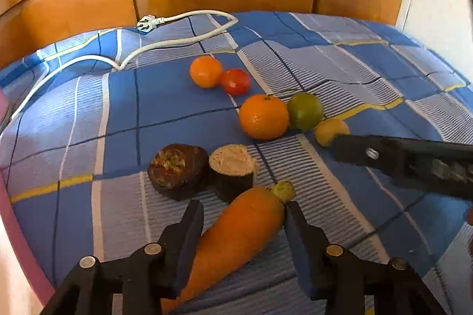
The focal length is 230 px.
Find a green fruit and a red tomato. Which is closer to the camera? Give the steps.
Green fruit: pixel (305, 110), depth ≈ 18.0 cm
Red tomato: pixel (235, 81), depth ≈ 21.4 cm
Depths: 18.0 < 21.4
Closer: green fruit
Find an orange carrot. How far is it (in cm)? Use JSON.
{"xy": [234, 240], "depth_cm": 10.2}
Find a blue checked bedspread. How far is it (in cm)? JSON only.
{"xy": [373, 68], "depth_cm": 28.1}
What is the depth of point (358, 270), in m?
0.062
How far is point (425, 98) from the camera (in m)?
0.245
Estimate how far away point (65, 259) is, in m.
0.103
